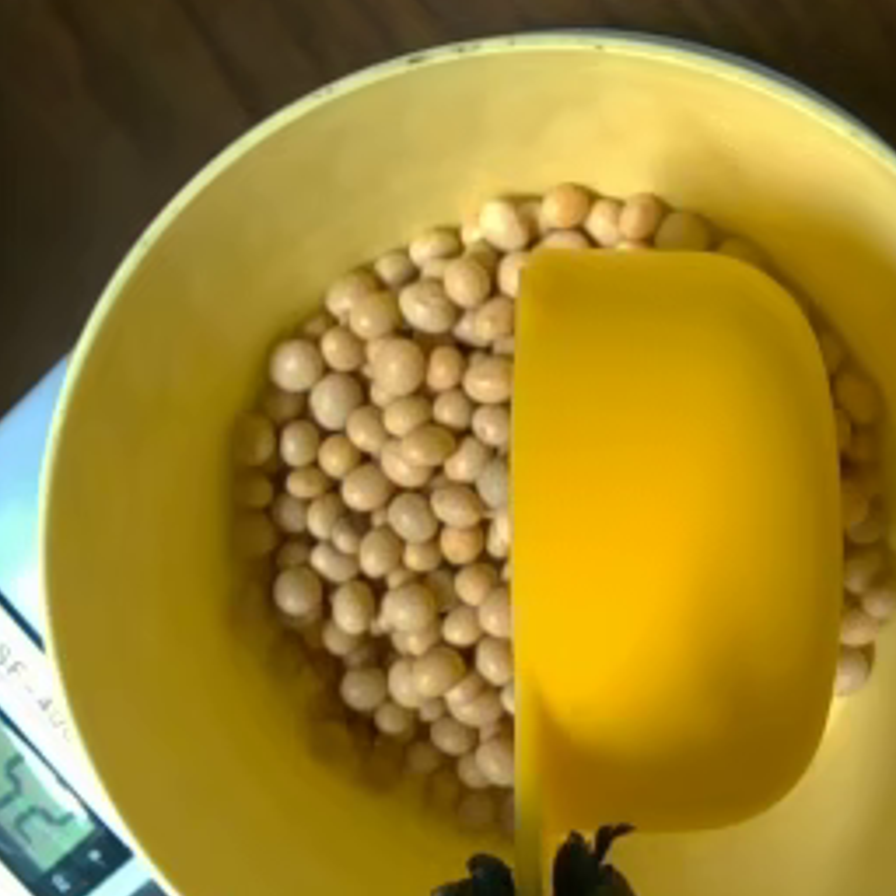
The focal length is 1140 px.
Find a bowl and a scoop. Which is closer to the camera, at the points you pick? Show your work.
Bowl: at (806, 894), depth ≈ 14.5 cm
Scoop: at (673, 421), depth ≈ 10.7 cm
Comparison: 10.7 < 14.5
Closer to the camera: scoop
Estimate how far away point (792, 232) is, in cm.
14.1
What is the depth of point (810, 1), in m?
0.191
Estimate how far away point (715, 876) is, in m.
0.157
